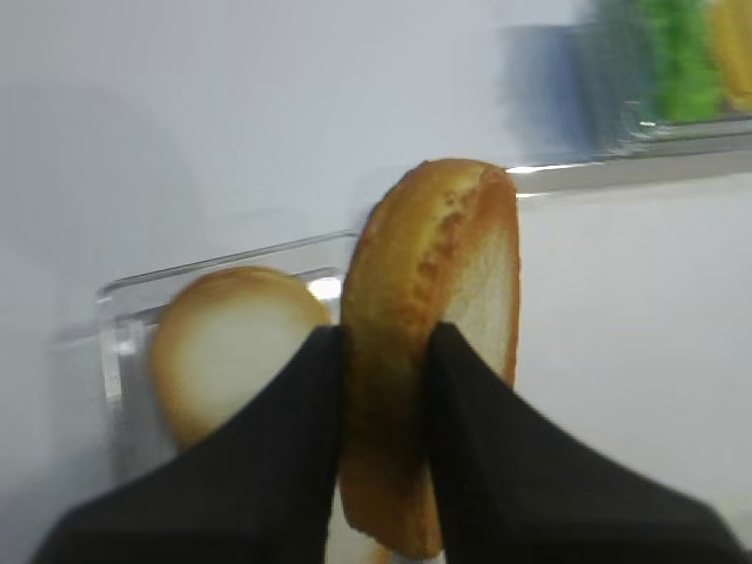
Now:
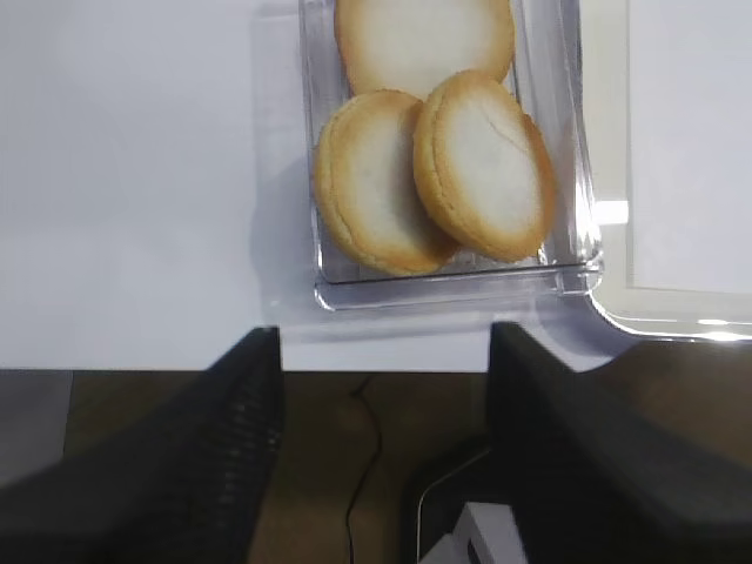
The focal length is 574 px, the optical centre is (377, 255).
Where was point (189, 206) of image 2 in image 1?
out of view
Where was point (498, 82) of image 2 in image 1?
hidden
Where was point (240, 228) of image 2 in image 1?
out of view
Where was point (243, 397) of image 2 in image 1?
on the gripper
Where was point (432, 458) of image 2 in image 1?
out of view
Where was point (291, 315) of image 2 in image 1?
out of view
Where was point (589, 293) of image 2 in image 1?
out of view
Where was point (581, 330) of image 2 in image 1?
out of view
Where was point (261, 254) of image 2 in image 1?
out of view
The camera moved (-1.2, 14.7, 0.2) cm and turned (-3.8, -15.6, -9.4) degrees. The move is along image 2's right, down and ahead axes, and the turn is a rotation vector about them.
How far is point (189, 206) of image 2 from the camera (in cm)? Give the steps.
Same point in image 1: out of view, so can't triangulate
Estimated depth ≈ 32.8 cm
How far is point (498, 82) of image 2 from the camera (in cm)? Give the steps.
Same point in image 1: hidden, so can't triangulate
Estimated depth ≈ 29.6 cm
